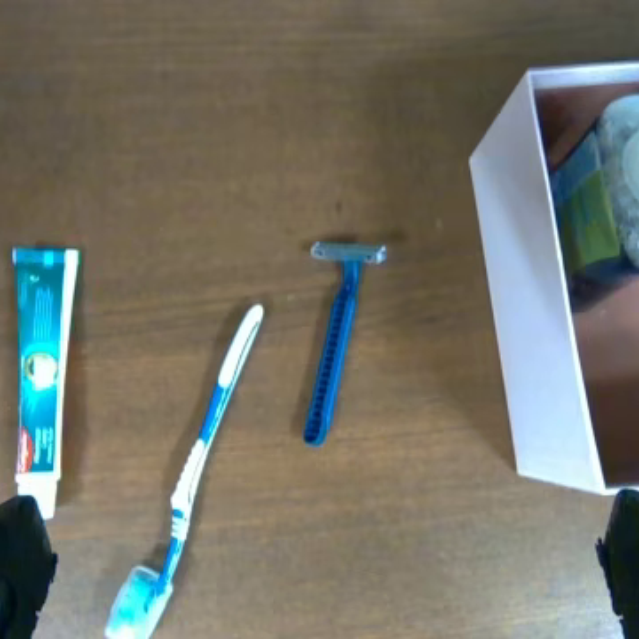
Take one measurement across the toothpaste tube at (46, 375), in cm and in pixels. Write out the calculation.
Actual size ≈ 14.5 cm
Edge pixels: (46, 249), (46, 519)
Size in the image = 519 - 249 = 270 px
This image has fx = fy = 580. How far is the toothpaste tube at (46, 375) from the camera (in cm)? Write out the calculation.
Depth = focal length · actual size / size in the image = 580 · 14.5 / 270 = 31.1 cm
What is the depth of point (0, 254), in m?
0.329
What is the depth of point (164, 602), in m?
0.292
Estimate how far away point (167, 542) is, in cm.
30.6
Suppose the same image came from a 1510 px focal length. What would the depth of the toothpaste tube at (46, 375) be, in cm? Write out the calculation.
Depth = focal length · actual size / size in the image = 1510 · 14.5 / 270 = 81.1 cm
